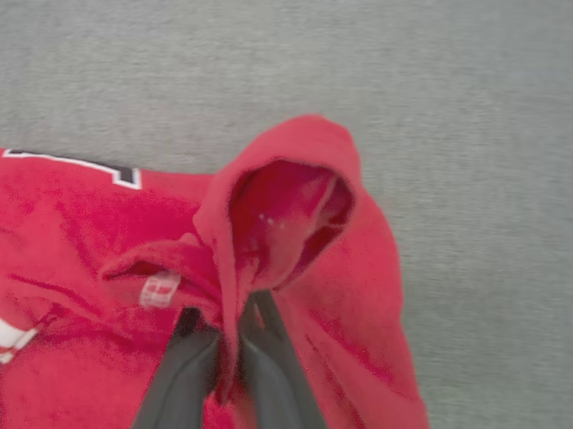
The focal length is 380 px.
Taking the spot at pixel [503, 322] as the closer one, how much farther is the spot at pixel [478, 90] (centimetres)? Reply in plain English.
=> The depth gap between the spot at pixel [503, 322] and the farther spot at pixel [478, 90] is 2.9 cm.
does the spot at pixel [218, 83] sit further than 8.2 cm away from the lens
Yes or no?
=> Yes
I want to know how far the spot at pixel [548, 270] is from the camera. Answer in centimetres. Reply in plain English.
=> Seen from the camera, the spot at pixel [548, 270] lies at a depth of 18.9 cm.
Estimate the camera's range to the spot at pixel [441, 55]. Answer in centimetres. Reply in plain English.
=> The depth of the spot at pixel [441, 55] is 21.6 cm.
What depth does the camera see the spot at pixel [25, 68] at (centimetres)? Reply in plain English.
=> Measured from the camera, the spot at pixel [25, 68] is 19.3 cm away.
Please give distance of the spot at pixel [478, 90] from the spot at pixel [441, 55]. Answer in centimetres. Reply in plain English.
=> Measured point to point, the spot at pixel [478, 90] and the spot at pixel [441, 55] are 2.6 cm apart.
